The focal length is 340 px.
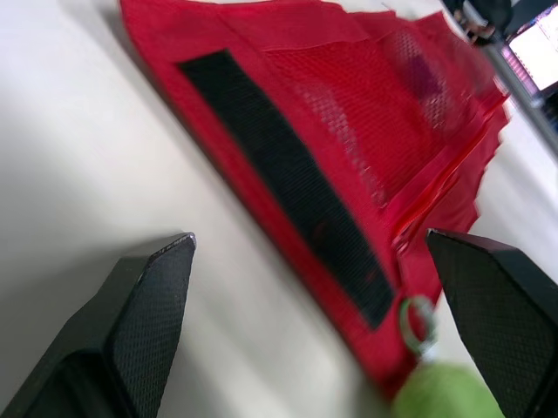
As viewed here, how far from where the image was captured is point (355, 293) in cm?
11.8

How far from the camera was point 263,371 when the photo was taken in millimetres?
99

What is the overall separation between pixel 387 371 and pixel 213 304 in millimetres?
64

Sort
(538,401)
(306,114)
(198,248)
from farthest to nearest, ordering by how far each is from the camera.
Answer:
(306,114) → (198,248) → (538,401)

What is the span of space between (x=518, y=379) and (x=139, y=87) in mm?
123

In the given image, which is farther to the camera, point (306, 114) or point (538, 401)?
point (306, 114)

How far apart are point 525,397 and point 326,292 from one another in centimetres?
5.8

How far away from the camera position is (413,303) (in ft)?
0.44

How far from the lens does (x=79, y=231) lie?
0.09 metres

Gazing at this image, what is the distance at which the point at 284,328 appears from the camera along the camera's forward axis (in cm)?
10.7

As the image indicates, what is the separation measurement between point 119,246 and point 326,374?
7.3 cm

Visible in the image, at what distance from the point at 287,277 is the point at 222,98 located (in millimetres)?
65

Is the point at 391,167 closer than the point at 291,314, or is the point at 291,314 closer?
the point at 291,314

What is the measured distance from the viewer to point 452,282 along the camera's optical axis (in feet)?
0.30

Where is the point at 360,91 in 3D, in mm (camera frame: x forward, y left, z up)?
(180, -42, 62)

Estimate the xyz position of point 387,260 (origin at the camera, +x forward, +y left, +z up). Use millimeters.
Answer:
(134, -42, -20)

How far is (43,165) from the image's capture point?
0.09 meters

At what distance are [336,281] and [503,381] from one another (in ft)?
0.18

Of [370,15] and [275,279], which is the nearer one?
[275,279]

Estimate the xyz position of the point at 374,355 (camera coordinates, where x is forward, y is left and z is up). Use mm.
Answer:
(115, -32, -49)

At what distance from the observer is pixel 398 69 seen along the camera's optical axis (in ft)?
0.73

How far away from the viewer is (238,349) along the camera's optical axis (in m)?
0.10

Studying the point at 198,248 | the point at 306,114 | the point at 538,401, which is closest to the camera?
the point at 538,401
